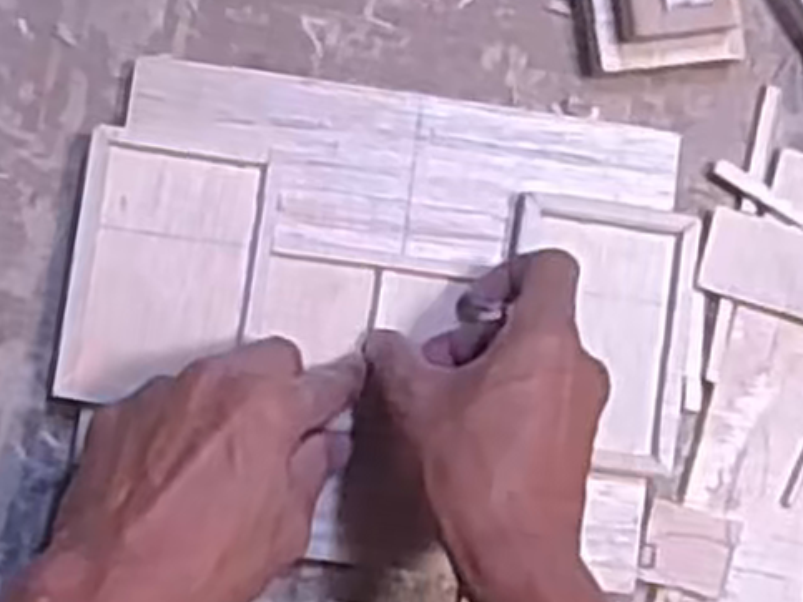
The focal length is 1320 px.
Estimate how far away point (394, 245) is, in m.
0.559
